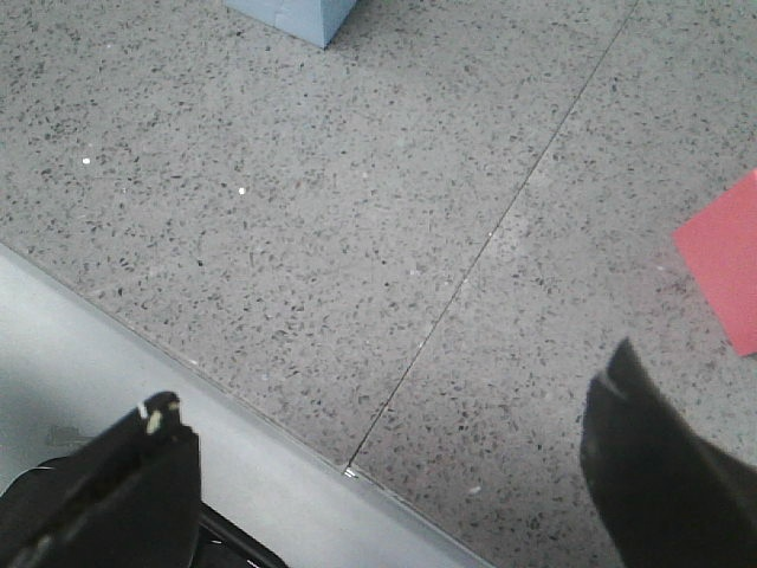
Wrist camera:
the blue block at pixel <314, 20> depth along approach from the gripper tips: 21 cm.
the blue block at pixel <314, 20> vertical offset from gripper line, tool frame: Up: 9 cm.
the blue block at pixel <314, 20> left/right of gripper: Left.
